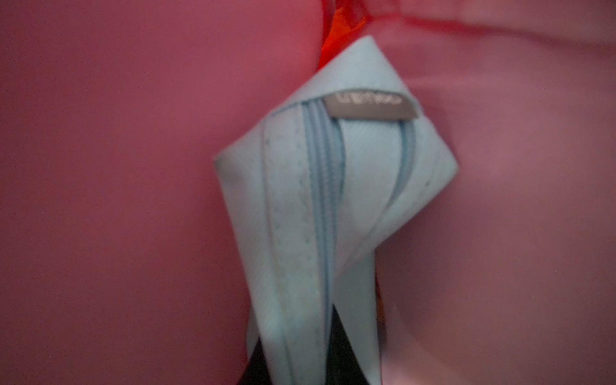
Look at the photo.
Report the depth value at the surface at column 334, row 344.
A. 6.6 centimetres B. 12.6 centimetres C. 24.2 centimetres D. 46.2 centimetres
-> A
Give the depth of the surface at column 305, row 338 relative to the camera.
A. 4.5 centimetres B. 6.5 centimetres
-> B
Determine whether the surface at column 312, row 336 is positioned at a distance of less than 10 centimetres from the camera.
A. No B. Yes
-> B
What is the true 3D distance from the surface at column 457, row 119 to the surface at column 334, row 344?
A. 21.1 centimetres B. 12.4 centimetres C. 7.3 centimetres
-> C
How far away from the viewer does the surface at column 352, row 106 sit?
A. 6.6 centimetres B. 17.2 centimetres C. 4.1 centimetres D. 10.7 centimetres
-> A
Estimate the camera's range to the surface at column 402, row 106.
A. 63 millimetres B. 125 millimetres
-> A
